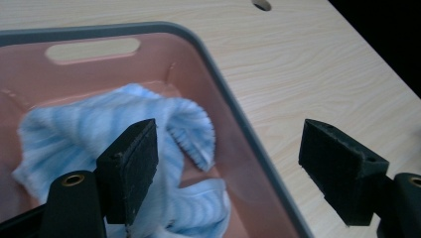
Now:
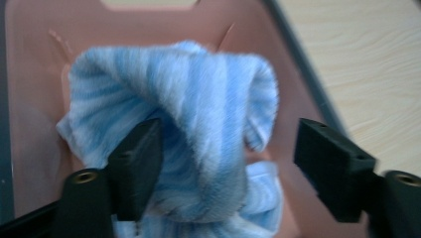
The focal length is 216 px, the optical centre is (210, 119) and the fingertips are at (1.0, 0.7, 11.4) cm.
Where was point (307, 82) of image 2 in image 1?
[232, 109]
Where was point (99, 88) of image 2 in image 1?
[48, 137]
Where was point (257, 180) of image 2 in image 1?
[200, 197]
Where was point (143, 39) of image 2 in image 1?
[95, 84]
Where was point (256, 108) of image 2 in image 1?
[196, 134]
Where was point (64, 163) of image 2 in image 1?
[22, 205]
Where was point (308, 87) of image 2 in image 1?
[233, 113]
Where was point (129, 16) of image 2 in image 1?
[78, 67]
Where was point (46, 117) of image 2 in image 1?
[3, 166]
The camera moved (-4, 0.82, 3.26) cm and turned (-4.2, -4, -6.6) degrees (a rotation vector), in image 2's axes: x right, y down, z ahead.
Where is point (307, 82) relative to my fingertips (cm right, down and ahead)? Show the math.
Match in image 1: (232, 109)
Lens distortion: small
With the camera's turn undone = (232, 109) rotated by (4.2, 4, 6.6) degrees = (249, 96)
Shift in x = 249 - 307 = -58 px
Pixels from centre = 249 - 210 = 39 px
Depth = (focal length × move right - pixels from centre × move ahead) / shift = (216 × (-4) - 39 × 3.26) / (-58) = (-864 - 127.14) / (-58) = -991.14 / (-58) = 17.1 cm
Right of the camera = (x - centre x) × depth / focal length = (307 - 210) × 17.1 / 216 = 7.7 cm
Down from the camera = (y - centre y) × depth / focal length = (82 - 119) × 17.1 / 216 = -2.9 cm
From the fingertips = (right, down, depth) - fingertips = (7.7, -2.9, 17.1) - (1.0, 0.7, 11.4) = (6.7, -3.6, 5.7) cm
If I closed now, would that point be between the fingertips? no
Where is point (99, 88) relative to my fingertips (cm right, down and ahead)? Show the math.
Match in image 1: (48, 137)
Lens distortion: small
With the camera's turn undone = (48, 137) rotated by (4.2, 4, 6.6) degrees = (70, 104)
Shift in x = 70 - 99 = -29 px
Pixels from centre = 70 - 210 = -140 px
Depth = (focal length × move right - pixels from centre × move ahead) / shift = (216 × (-4) - (-140) × 3.26) / (-29) = (-864 - (-456.4)) / (-29) = -407.6 / (-29) = 14.1 cm
Right of the camera = (x - centre x) × depth / focal length = (99 - 210) × 14.1 / 216 = -7.2 cm
Down from the camera = (y - centre y) × depth / focal length = (88 - 119) × 14.1 / 216 = -2.0 cm
From the fingertips = (right, down, depth) - fingertips = (-7.2, -2.0, 14.1) - (1.0, 0.7, 11.4) = (-8.2, -2.7, 2.7) cm
If I closed now, would that point be between the fingertips? no
